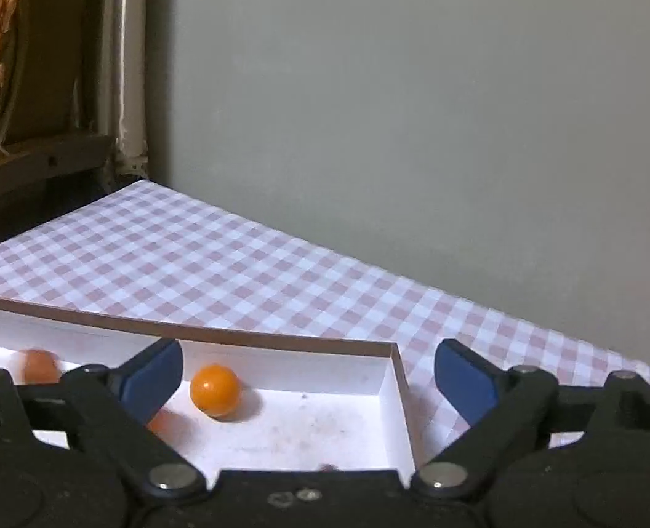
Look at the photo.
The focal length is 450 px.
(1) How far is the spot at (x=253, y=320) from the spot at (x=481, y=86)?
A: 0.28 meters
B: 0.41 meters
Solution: A
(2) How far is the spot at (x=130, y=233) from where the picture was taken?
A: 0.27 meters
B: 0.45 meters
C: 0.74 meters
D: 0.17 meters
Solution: B
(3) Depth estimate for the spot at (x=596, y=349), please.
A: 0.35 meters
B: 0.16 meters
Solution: A
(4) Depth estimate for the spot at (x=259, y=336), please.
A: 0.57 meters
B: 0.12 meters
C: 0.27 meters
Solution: C
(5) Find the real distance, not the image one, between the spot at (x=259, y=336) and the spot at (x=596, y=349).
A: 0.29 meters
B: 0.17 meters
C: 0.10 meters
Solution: A
